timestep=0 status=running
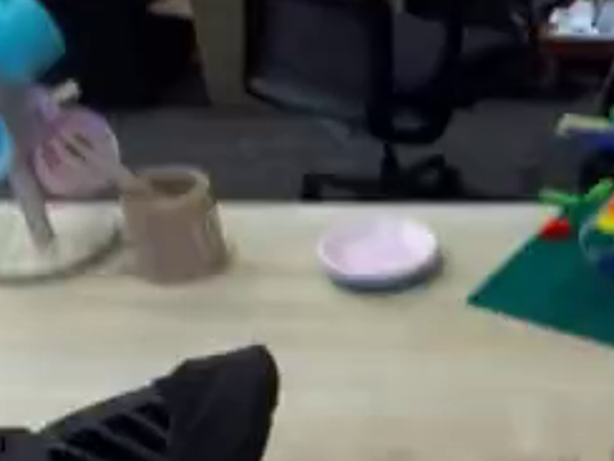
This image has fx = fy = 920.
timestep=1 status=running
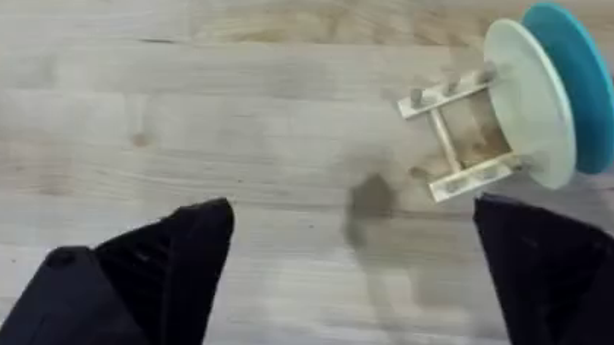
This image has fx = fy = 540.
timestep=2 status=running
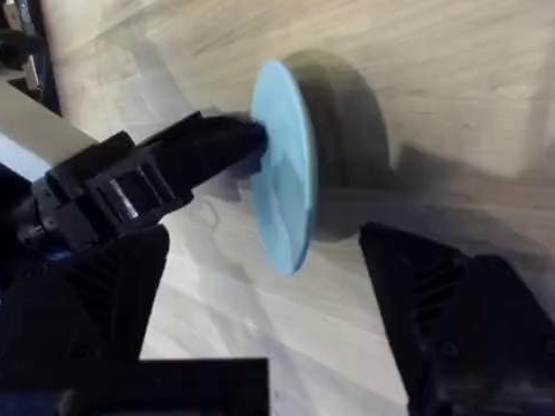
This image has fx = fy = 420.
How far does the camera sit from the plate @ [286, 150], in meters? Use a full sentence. The estimated depth of the plate @ [286, 150] from the camera is 0.22 m.
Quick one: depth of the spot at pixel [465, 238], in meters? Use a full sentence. Looking through the camera, the spot at pixel [465, 238] is about 0.19 m away.
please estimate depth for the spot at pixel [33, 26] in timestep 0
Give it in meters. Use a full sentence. The z-distance from the camera to the spot at pixel [33, 26] in timestep 0 is 0.59 m.
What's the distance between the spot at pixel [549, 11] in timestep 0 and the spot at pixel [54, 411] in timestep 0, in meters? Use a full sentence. Taking depth into account, the spot at pixel [549, 11] in timestep 0 and the spot at pixel [54, 411] in timestep 0 are 1.16 m apart.
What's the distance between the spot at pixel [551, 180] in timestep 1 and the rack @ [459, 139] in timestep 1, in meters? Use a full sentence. As the crow flies, the spot at pixel [551, 180] in timestep 1 to the rack @ [459, 139] in timestep 1 is 0.09 m.
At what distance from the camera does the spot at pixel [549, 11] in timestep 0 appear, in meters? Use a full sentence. The scene depth at the spot at pixel [549, 11] in timestep 0 is 1.46 m.
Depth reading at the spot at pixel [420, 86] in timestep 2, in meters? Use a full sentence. The range from the camera to the spot at pixel [420, 86] in timestep 2 is 0.18 m.
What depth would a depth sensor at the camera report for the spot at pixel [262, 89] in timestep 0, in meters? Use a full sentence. Seen from the camera, the spot at pixel [262, 89] in timestep 0 lies at a depth of 2.23 m.
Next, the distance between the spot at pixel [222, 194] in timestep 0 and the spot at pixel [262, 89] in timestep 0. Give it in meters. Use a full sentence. The actual distance between the spot at pixel [222, 194] in timestep 0 and the spot at pixel [262, 89] in timestep 0 is close to 0.55 m.
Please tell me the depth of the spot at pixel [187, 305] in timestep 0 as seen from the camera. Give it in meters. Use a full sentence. Looking through the camera, the spot at pixel [187, 305] in timestep 0 is about 0.60 m away.
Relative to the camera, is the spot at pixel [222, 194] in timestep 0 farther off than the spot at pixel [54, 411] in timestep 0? yes
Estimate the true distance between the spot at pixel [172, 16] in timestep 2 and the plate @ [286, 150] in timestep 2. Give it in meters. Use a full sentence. From the spot at pixel [172, 16] in timestep 2 to the plate @ [286, 150] in timestep 2 it is 0.16 m.
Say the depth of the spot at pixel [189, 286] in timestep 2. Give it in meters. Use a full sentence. By my estimate, the spot at pixel [189, 286] in timestep 2 is 0.45 m from the camera.
